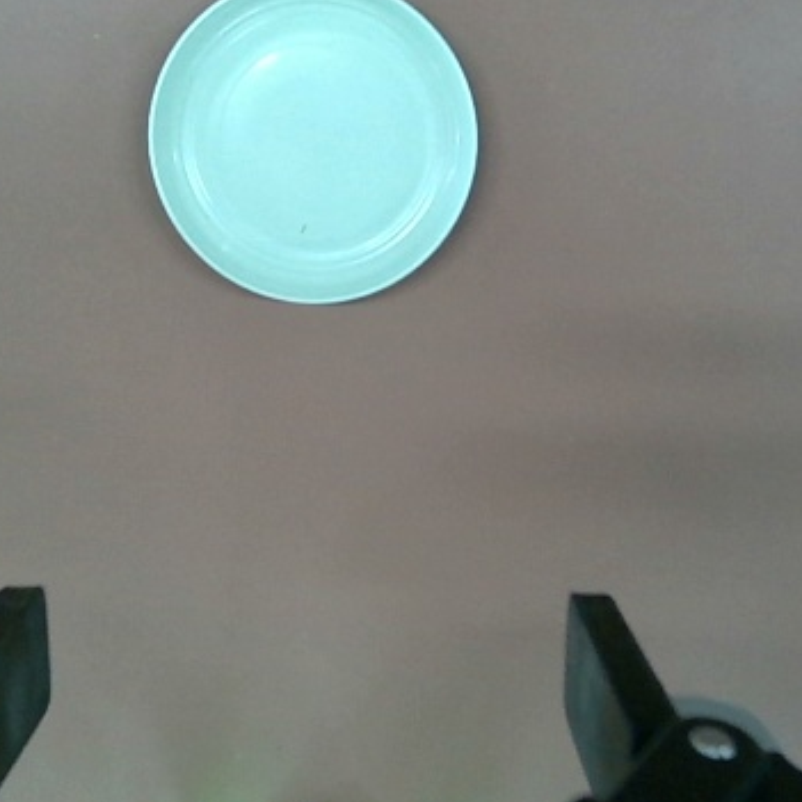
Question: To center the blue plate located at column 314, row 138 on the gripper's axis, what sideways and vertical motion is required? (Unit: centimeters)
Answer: Move 2.3 cm left and 11.0 cm up.

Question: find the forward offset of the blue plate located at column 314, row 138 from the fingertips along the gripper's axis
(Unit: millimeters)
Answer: Looks like 406 mm.

